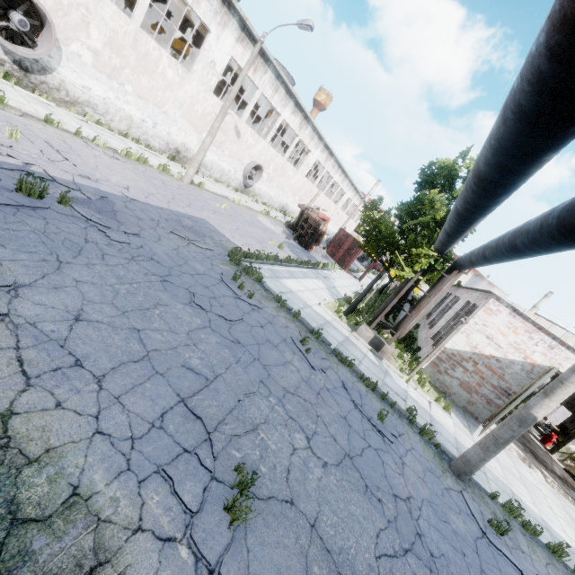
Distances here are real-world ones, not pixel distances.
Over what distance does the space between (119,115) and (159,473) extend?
64.7 feet

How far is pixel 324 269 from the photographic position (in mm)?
22281

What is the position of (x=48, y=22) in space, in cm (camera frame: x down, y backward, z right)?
(-1107, -1203, -1002)

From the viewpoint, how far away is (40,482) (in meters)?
2.72

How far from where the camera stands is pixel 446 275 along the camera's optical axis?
11.6 metres

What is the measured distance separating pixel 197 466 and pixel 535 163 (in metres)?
4.91

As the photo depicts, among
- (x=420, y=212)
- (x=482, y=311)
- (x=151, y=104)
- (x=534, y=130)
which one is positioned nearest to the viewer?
(x=534, y=130)

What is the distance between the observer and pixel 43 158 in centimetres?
850

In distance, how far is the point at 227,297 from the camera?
8.34 metres

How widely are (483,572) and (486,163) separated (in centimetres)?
726

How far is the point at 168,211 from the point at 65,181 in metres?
3.67

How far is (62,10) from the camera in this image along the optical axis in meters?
12.4

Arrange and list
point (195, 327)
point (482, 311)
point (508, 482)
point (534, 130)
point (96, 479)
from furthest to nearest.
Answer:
point (482, 311)
point (508, 482)
point (195, 327)
point (96, 479)
point (534, 130)

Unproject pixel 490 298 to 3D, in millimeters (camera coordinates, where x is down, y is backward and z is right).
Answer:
(517, -13242, 9332)

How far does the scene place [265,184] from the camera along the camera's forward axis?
103 ft

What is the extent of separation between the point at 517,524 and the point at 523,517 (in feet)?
0.91

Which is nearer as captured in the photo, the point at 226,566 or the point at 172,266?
the point at 226,566

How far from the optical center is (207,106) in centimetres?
2033

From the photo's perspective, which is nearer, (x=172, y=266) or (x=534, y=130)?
(x=534, y=130)

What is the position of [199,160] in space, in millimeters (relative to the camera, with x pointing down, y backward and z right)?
(-7517, -17000, -5233)

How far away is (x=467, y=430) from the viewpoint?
37.7ft

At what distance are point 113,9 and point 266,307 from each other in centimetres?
1624

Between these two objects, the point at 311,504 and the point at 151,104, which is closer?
the point at 311,504
